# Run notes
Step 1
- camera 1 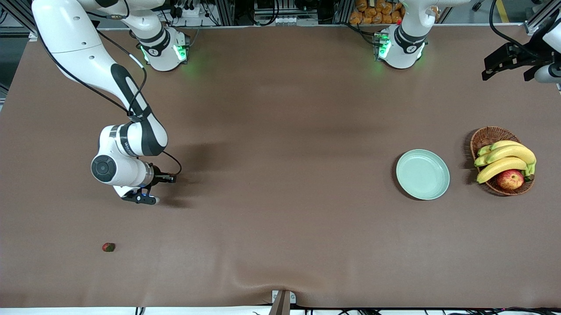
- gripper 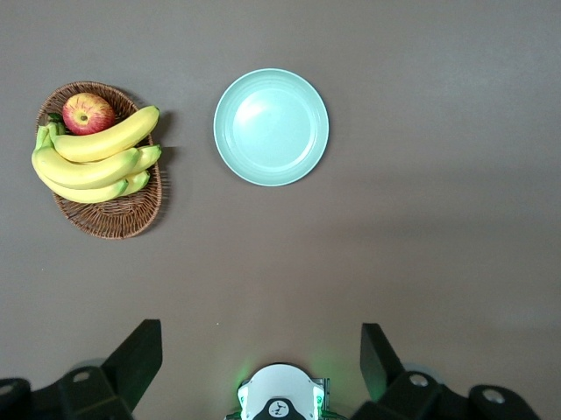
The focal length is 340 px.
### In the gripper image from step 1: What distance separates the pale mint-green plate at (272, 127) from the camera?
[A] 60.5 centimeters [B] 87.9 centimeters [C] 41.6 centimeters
A

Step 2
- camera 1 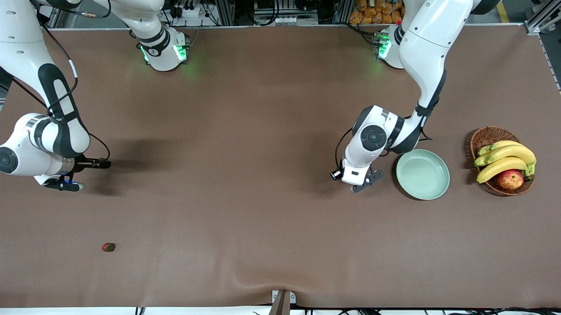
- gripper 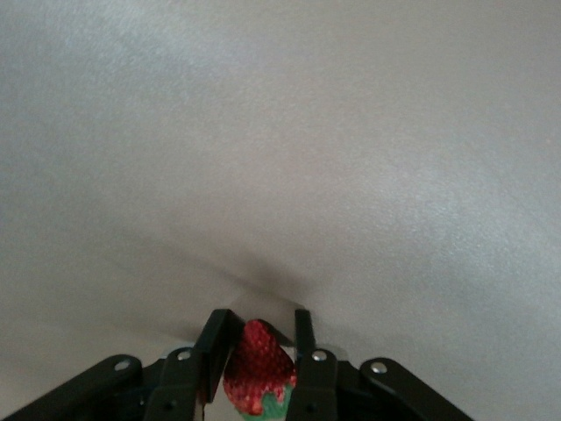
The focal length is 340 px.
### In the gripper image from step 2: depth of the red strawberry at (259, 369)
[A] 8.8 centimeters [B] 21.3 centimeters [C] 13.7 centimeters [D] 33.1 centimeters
C

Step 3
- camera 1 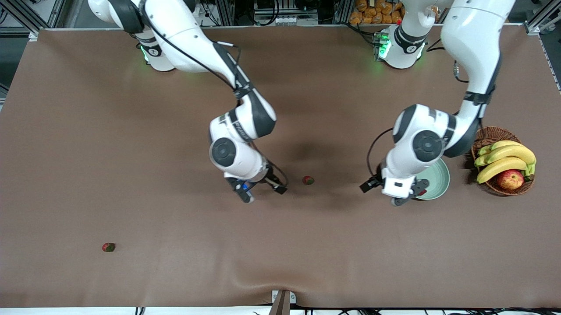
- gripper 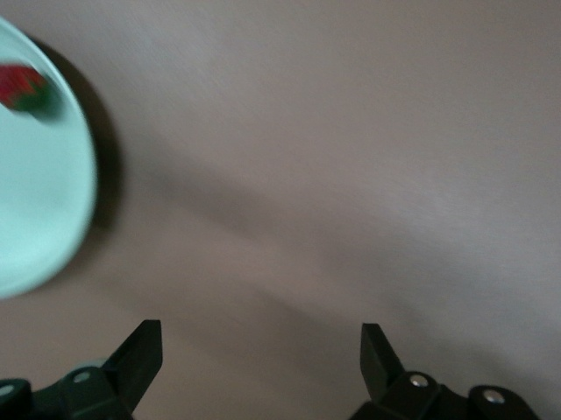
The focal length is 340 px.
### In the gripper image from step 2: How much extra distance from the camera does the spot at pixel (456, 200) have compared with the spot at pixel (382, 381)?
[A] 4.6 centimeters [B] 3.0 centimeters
A

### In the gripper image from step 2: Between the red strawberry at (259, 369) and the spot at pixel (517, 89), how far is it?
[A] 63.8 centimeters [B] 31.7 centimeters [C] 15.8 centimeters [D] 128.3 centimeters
C

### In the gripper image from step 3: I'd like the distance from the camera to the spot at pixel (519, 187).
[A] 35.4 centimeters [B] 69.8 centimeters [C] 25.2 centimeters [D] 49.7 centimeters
C

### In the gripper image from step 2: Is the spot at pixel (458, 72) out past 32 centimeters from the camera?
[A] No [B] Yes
A

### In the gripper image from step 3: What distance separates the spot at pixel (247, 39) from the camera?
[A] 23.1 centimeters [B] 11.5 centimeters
A

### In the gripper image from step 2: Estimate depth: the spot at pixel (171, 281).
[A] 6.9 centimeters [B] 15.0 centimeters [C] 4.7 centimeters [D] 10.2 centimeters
B

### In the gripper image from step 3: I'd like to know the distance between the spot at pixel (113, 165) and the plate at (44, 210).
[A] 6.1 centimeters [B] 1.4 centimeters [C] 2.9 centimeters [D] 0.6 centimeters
A

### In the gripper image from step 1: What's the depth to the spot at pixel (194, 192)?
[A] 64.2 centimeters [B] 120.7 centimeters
A

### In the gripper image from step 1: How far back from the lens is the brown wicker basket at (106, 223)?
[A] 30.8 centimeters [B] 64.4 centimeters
B

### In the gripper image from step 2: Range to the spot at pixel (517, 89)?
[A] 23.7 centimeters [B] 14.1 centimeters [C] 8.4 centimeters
B

